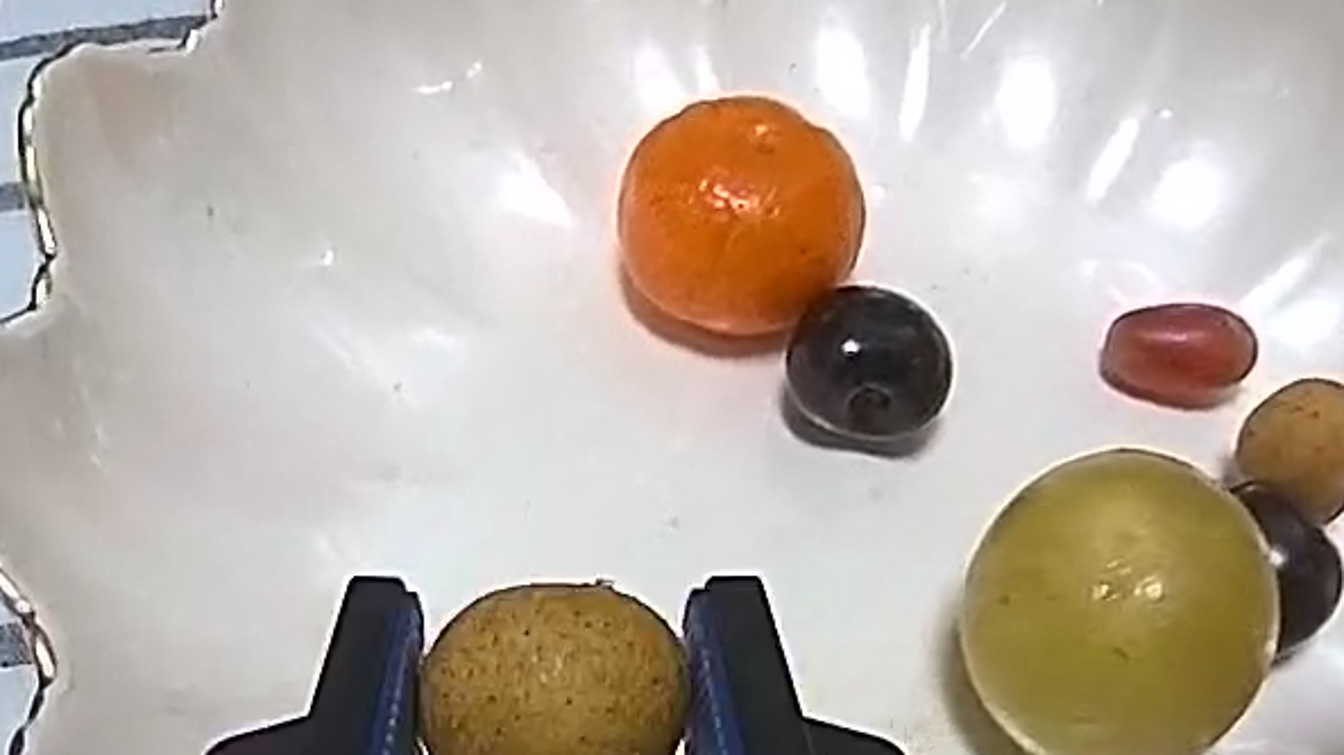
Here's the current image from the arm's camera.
To bring the white scalloped bowl at (343, 357) to the dark grape at (864, 370), is the motion to the right or to the left in the image? -> right
Tell me the move, in the camera's own directions (left/right, up/down, forward/back), that brings the red cherry tomato at (1181, 350) to where the brown longan at (554, 701) is. -> left 0.116 metres, down 0.019 metres, back 0.130 metres
Pick the brown longan as your reference: is the small brown fruit at (1302, 438) to the left or to the right in the frame? -> right
Benchmarked against the small mandarin, is the brown longan farther or closer from the viewer's standpoint? -> closer
Looking at the brown longan, would the white scalloped bowl at (343, 357) have to come closer to the camera or go farther from it to end up there? -> closer
To reach the small mandarin, which way would the red cherry tomato at (1181, 350) need to slide across the image, right or left? -> left
Does the dark grape at (864, 370) stay within the width that fits between gripper fingers opened to 0.04 metres? (Y/N) -> Y
To place the small mandarin at the big green grape at (1120, 613), would a person move it down or up in the picture? -> down
